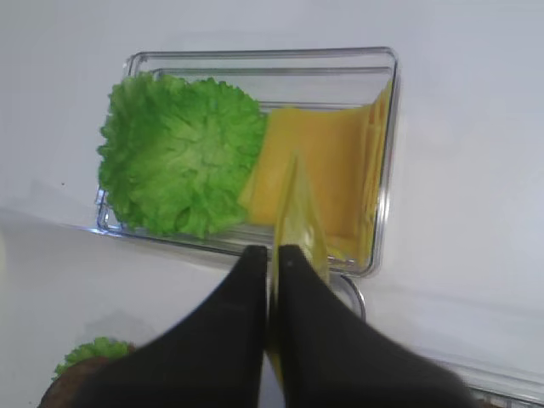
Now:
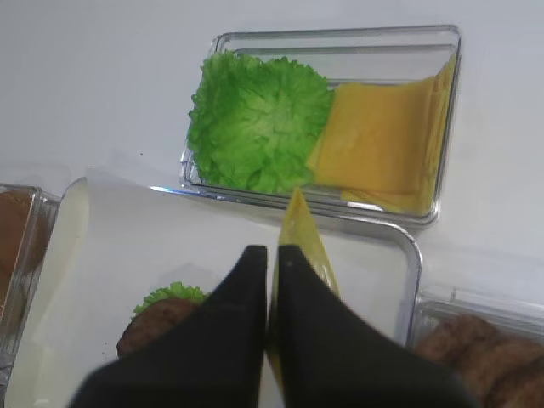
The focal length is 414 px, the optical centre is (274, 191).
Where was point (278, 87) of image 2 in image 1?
[206, 111]
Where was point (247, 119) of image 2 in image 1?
[172, 149]
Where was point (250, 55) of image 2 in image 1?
[172, 75]
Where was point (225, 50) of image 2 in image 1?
[140, 72]
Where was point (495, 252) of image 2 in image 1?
[445, 294]
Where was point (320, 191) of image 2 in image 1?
[255, 231]
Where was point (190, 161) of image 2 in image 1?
[105, 202]
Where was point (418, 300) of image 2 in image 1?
hidden
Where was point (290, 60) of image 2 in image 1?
[217, 81]
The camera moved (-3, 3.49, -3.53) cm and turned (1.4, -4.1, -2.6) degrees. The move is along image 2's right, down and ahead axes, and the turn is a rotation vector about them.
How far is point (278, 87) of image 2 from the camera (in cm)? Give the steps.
Match in image 1: (206, 111)
Lens distortion: small
With the camera's turn undone = (206, 111) rotated by (-1.4, 4.1, 2.6) degrees = (240, 120)
Shift in x = 240 − 278 = -38 px
Pixels from centre = 240 − 274 = -34 px
Depth = (focal length × move right − pixels from centre × move ahead) ÷ shift = (414 × (-3) − (-34) × (-3.53)) ÷ (-38) = (-1242 − 120.02) ÷ (-38) = -1362.02 ÷ (-38) = 35.8 cm
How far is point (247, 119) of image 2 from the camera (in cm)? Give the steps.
Match in image 1: (172, 149)
Lens distortion: small
With the camera's turn undone = (172, 149) rotated by (-1.4, 4.1, 2.6) degrees = (205, 156)
Shift in x = 205 − 247 = -42 px
Pixels from centre = 205 − 274 = -69 px
Depth = (focal length × move right − pixels from centre × move ahead) ÷ shift = (414 × (-3) − (-69) × (-3.53)) ÷ (-42) = (-1242 − 243.57) ÷ (-42) = -1485.57 ÷ (-42) = 35.4 cm
